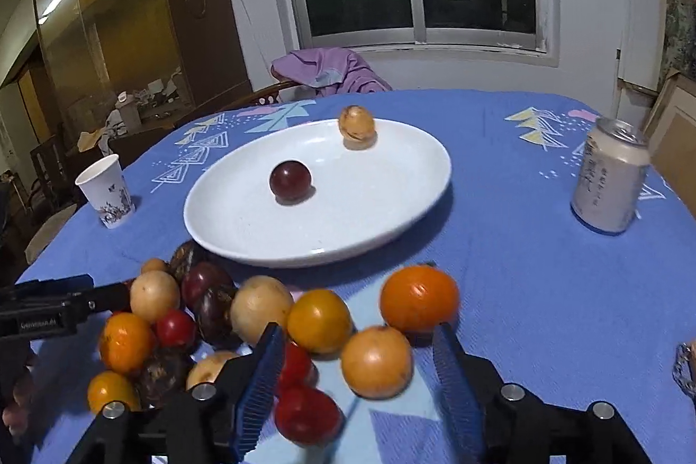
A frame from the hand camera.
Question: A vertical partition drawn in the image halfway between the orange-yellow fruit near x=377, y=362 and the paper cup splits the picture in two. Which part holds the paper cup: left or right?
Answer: left

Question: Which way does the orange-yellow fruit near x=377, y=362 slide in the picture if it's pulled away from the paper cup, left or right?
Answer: right

